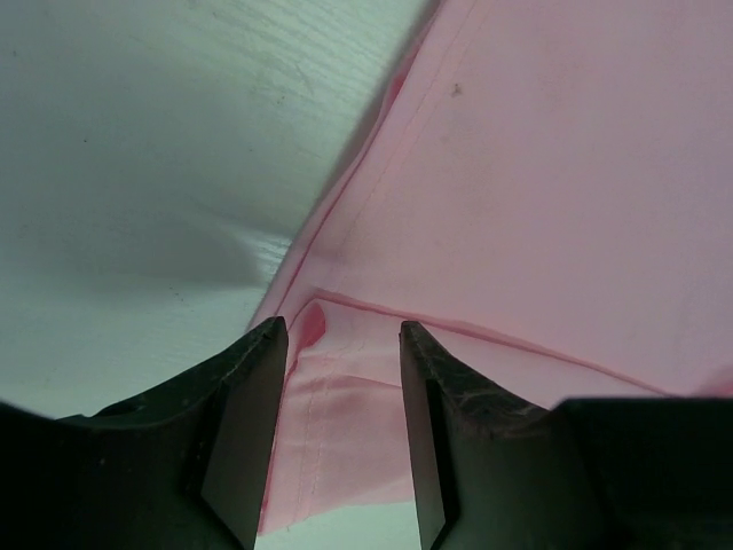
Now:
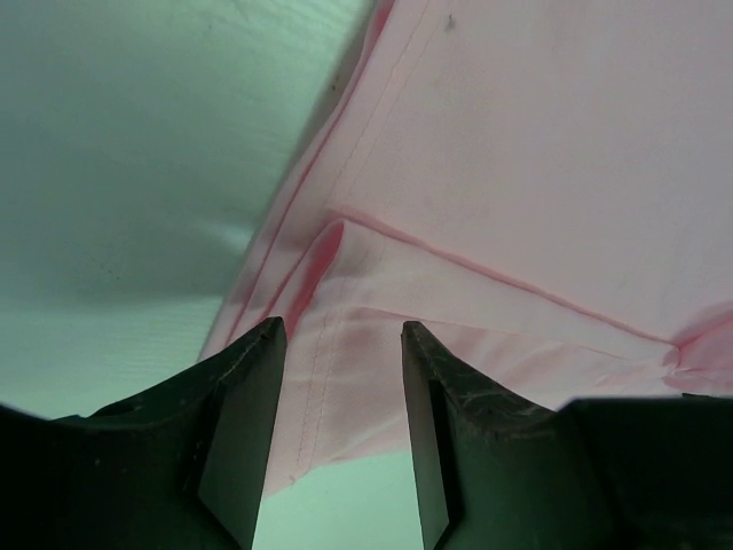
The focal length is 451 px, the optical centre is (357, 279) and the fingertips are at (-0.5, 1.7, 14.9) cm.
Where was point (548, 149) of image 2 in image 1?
[547, 203]
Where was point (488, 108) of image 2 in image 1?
[490, 163]
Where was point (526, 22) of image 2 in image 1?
[523, 91]
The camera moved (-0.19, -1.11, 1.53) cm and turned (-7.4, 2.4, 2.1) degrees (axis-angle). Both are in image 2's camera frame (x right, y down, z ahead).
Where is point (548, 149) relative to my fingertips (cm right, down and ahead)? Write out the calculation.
Match in image 1: (547, 203)
Lens distortion: small
Without the rotation = (547, 203) rotated by (7.4, -2.4, -2.1) degrees = (527, 136)
Parallax in x = 527 − 548 = -21 px
Pixels from centre = 527 − 357 = 170 px
Depth = (focal length × move right − pixels from centre × move ahead) ÷ parallax = (451 × (-0.19) − 170 × 1.53) ÷ (-21) = (-85.69 − 260.1) ÷ (-21) = -345.79 ÷ (-21) = 16.5 cm
Right of the camera = (x − centre x) × depth ÷ focal length = (548 − 357) × 16.5 ÷ 451 = 7.0 cm
Down from the camera = (y − centre y) × depth ÷ focal length = (149 − 279) × 16.5 ÷ 451 = -4.8 cm
From the fingertips = (right, down, depth) − fingertips = (7.0, -4.8, 16.5) − (-0.5, 1.7, 14.9) = (7.5, -6.5, 1.6) cm
Is that point where the fingertips would close? no
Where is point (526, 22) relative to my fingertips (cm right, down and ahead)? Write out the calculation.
Match in image 1: (523, 91)
Lens distortion: small
Without the rotation = (523, 91) rotated by (7.4, -2.4, -2.1) degrees = (504, 16)
Parallax in x = 504 − 526 = -22 px
Pixels from centre = 504 − 357 = 147 px
Depth = (focal length × move right − pixels from centre × move ahead) ÷ parallax = (451 × (-0.19) − 147 × 1.53) ÷ (-22) = (-85.69 − 224.91) ÷ (-22) = -310.6 ÷ (-22) = 14.1 cm
Right of the camera = (x − centre x) × depth ÷ focal length = (526 − 357) × 14.1 ÷ 451 = 5.3 cm
Down from the camera = (y − centre y) × depth ÷ focal length = (22 − 279) × 14.1 ÷ 451 = -8.0 cm
From the fingertips = (right, down, depth) − fingertips = (5.3, -8.0, 14.1) − (-0.5, 1.7, 14.9) = (5.8, -9.7, -0.8) cm
Is that point where the fingertips would close? no
